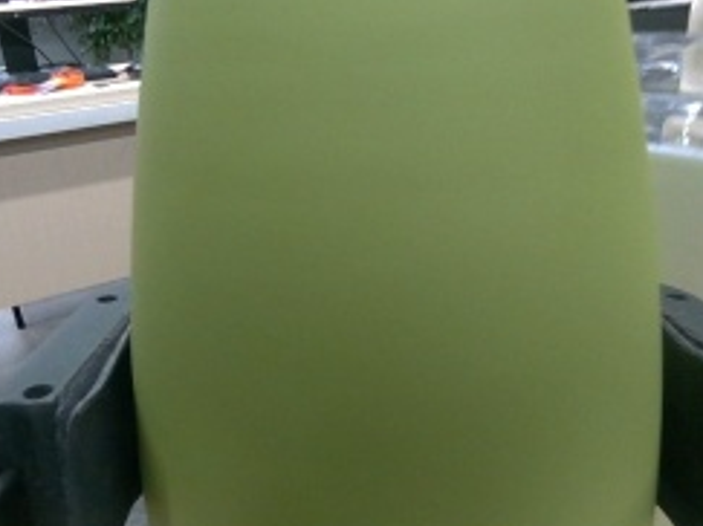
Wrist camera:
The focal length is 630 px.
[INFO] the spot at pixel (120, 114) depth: 125.5cm
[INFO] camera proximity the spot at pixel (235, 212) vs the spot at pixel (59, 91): The spot at pixel (235, 212)
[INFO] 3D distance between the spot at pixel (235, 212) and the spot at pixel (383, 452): 2.8cm
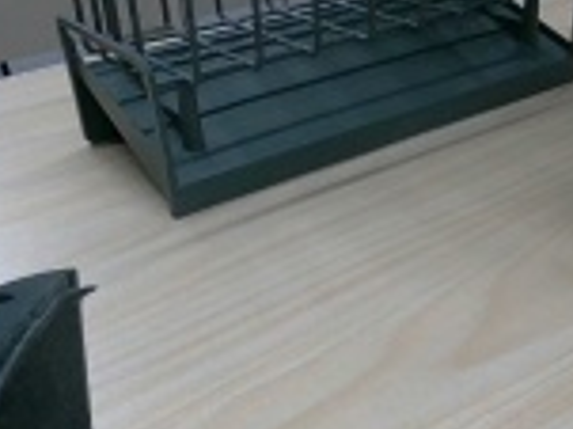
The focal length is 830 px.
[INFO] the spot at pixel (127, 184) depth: 34.7cm
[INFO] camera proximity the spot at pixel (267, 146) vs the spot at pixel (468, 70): The spot at pixel (267, 146)
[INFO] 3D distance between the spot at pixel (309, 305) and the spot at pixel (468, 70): 18.4cm
